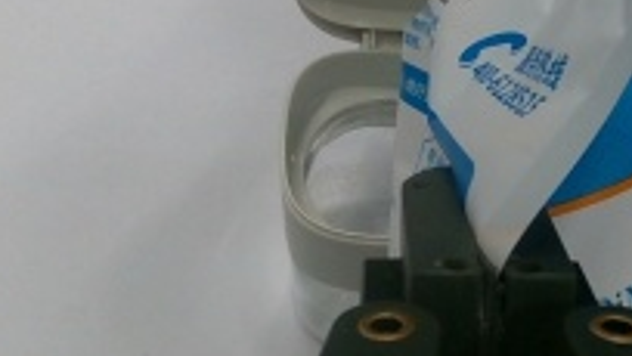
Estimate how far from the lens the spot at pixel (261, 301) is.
approx. 0.297 meters

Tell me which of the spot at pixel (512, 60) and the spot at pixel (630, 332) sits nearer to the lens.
the spot at pixel (630, 332)

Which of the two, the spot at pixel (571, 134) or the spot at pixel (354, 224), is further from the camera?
the spot at pixel (354, 224)

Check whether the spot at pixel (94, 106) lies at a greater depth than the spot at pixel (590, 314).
yes

